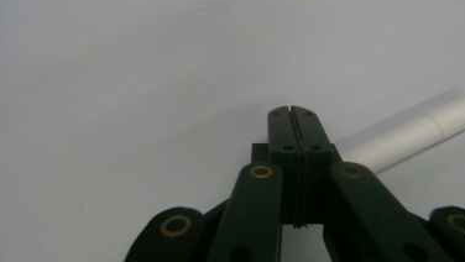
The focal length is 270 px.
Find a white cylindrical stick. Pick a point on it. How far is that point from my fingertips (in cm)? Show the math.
Where the fingertips would meet: pixel (284, 131), depth ≈ 11.4 cm
White cylindrical stick: pixel (426, 131), depth ≈ 11.1 cm
Ahead = object depth - fingertip depth = 11.1 - 11.4 = -0.3 cm
Right of the fingertips ≈ 5.9 cm
Down from the fingertips ≈ 0.0 cm
Total distance = sqrt(ahead^2 + right^2 + down^2) = sqrt((-0.3)^2 + 5.9^2 + 0.0^2) = 5.9 cm
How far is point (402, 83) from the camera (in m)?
0.128
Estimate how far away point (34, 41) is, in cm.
13.7
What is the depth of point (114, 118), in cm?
12.3
